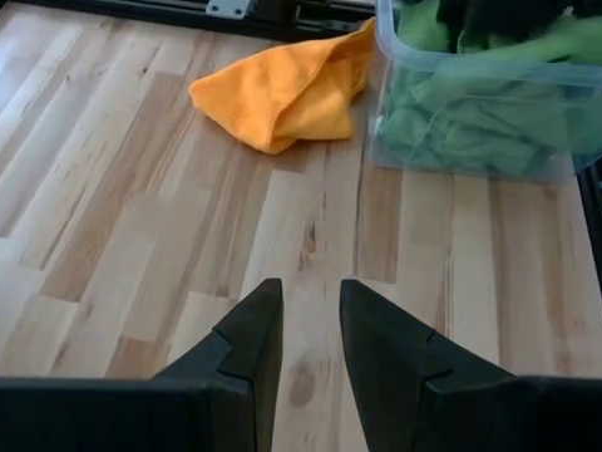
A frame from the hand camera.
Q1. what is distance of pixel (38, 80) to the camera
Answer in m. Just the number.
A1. 0.458

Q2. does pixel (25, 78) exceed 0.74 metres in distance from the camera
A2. no

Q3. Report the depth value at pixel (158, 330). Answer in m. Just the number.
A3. 0.329

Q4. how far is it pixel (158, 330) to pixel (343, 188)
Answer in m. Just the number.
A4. 0.219

